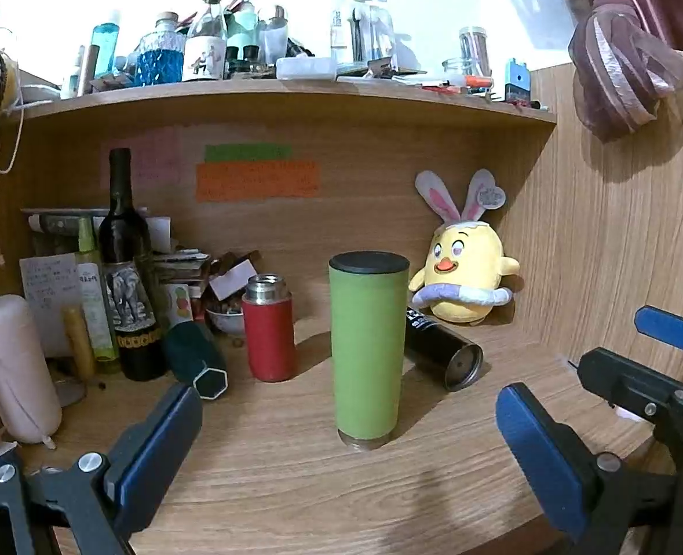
Query: Which is the more distant of the wooden desk @ (292, 502) and the red flask @ (267, 337)? Answer in a sentence.
Result: The red flask is further.
Query: Which is the more distant of the tall green cup @ (368, 349) and the dark green cup @ (197, 360)? Answer in a sentence.
Result: The dark green cup is further.
Query: Which is the more distant of the cluttered shelf @ (292, 97) and the yellow plush chick @ (463, 273)? Answer in a sentence.
Result: The yellow plush chick is further.
Query: Which is the more distant of the surface at (91, 155) and the wine bottle @ (127, 282)? Answer in a sentence.
Result: The surface at (91, 155) is further.
Query: Which is the more distant of the surface at (371, 278) and the surface at (646, 394)? Answer in a sentence.
Result: The surface at (371, 278) is further.
Query: Which is the more distant of the surface at (253, 131) and the surface at (215, 515)? Answer in a sentence.
Result: The surface at (253, 131) is further.
